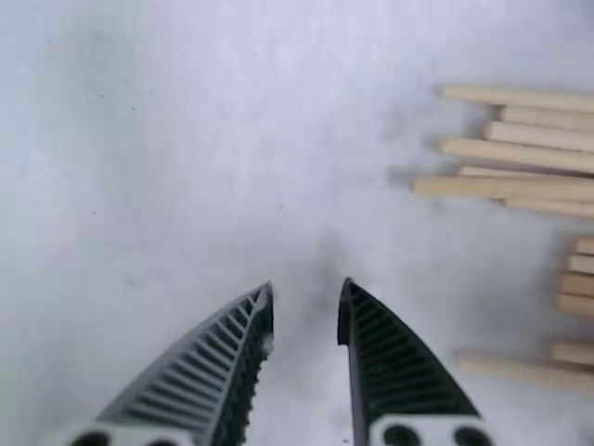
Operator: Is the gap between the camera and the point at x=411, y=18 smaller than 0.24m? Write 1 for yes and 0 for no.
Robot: 1
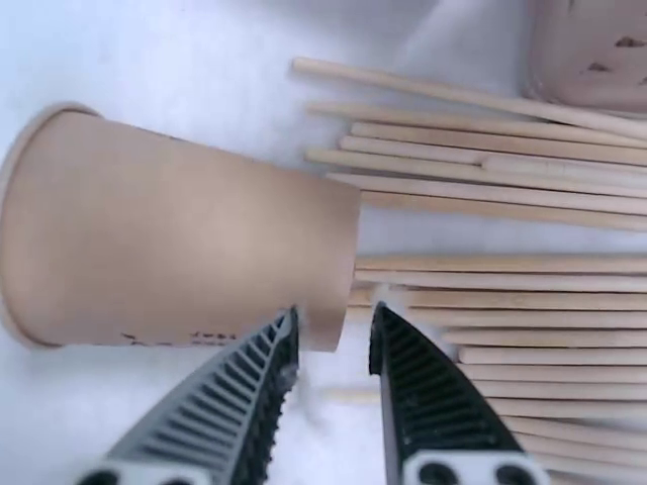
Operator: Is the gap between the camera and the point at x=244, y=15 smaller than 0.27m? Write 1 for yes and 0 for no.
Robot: 1
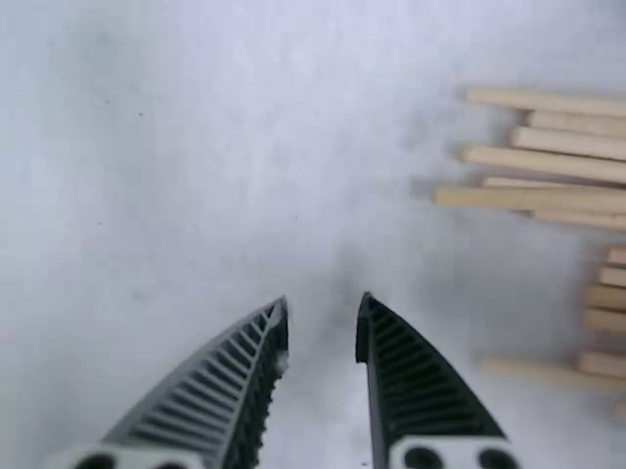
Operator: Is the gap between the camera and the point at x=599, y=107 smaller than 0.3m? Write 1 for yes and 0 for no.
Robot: 1
